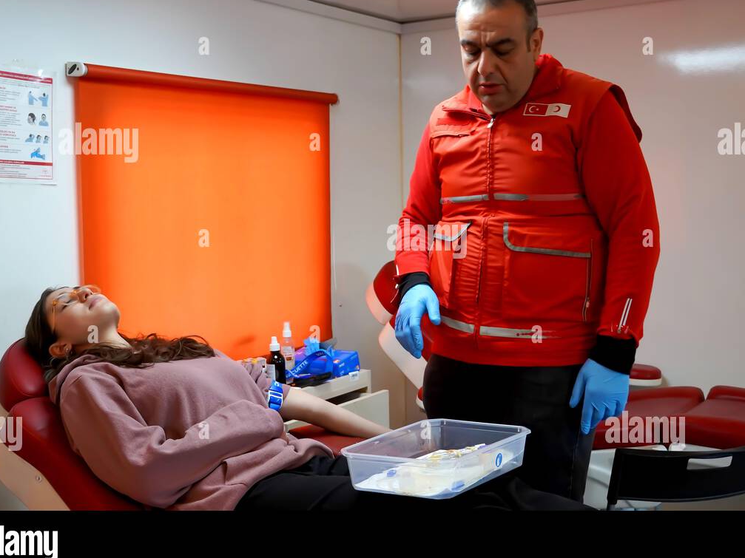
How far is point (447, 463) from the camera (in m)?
1.620
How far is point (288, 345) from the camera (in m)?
3.357
